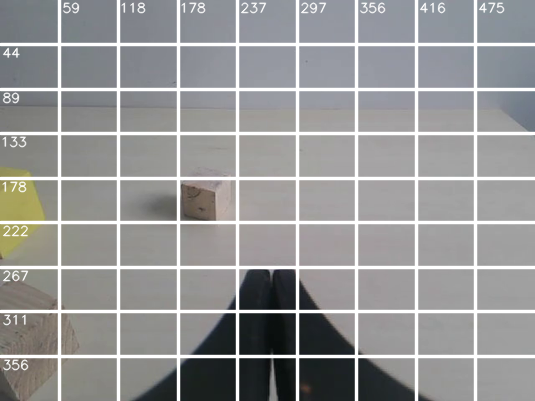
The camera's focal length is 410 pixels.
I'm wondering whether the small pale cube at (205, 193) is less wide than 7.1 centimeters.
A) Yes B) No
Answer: A
